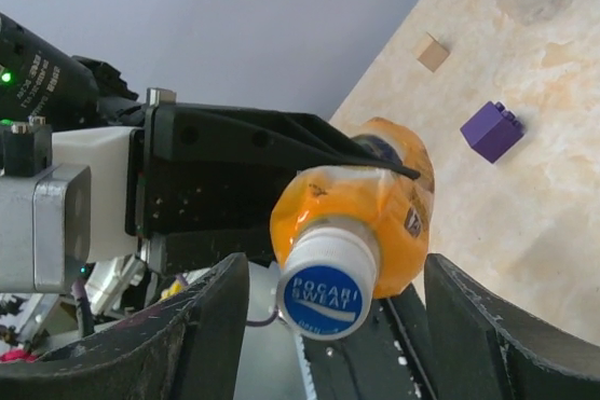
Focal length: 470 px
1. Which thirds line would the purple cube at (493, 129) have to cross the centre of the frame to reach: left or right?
left
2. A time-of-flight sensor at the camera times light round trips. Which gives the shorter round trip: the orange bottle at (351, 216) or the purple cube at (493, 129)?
the orange bottle
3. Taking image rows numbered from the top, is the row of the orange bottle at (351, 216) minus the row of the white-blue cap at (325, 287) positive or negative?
negative
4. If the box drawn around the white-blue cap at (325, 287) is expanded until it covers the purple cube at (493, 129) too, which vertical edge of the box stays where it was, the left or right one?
left
